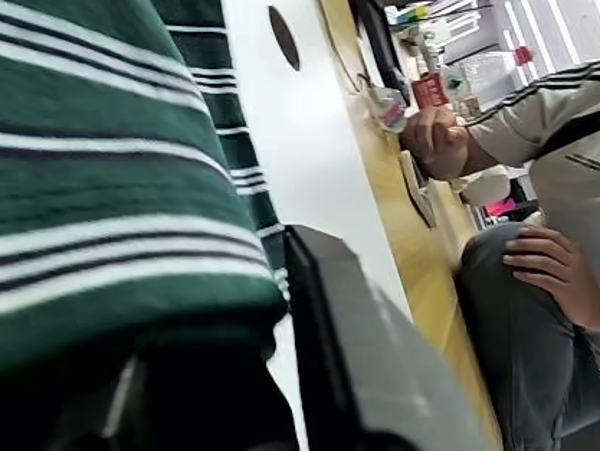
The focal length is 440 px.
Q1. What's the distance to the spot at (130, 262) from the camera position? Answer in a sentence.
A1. It's roughly 7.0 cm from the lens.

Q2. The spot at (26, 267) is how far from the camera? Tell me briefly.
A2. Around 6.1 cm.

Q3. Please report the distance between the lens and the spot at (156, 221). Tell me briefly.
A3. Maybe 7.7 cm.

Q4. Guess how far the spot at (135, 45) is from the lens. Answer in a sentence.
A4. The camera is 9.1 cm from the spot at (135, 45).

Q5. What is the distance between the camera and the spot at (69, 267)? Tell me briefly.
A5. Roughly 6.4 cm.

